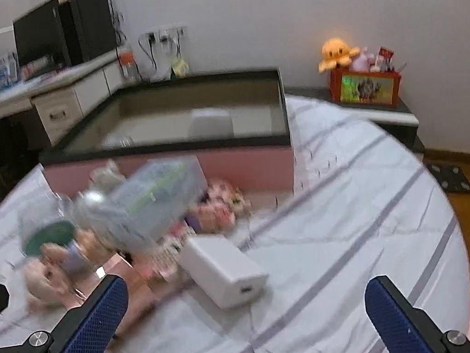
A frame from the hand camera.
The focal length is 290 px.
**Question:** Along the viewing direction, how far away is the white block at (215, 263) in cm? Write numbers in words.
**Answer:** seventeen centimetres

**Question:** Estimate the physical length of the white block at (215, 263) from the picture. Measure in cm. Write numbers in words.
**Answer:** six centimetres

